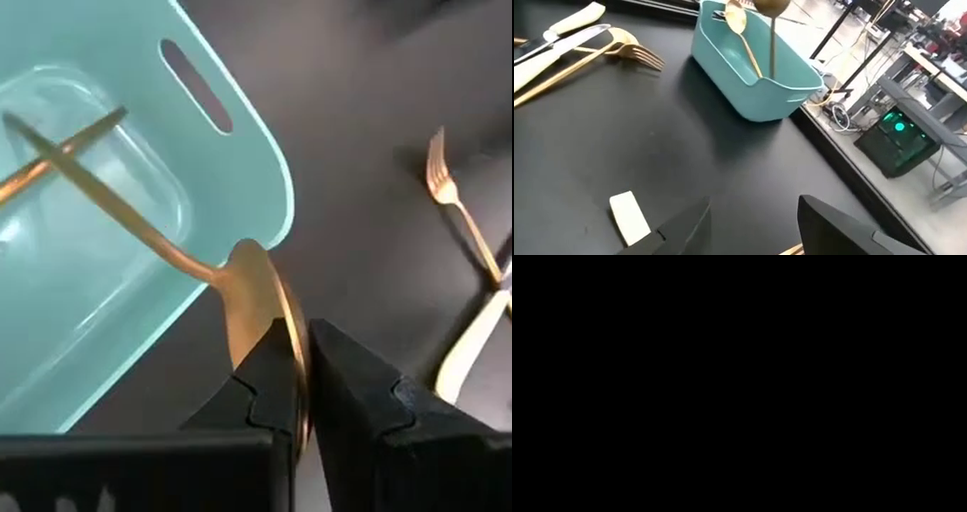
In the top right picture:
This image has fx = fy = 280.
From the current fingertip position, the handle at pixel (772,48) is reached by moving 5.6 cm to the right, 6.1 cm up and 39.1 cm forward.
